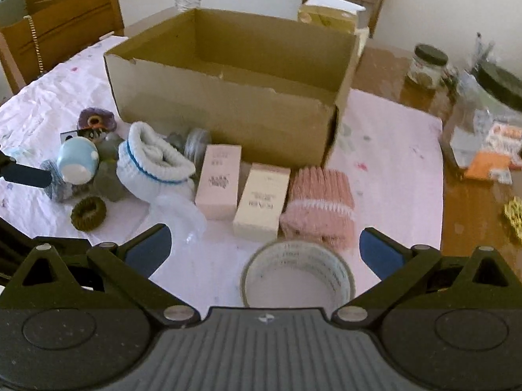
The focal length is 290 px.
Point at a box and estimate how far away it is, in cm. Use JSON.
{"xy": [216, 196], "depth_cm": 26.6}
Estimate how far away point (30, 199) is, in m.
0.269
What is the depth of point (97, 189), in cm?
27.0
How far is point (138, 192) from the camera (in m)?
0.250
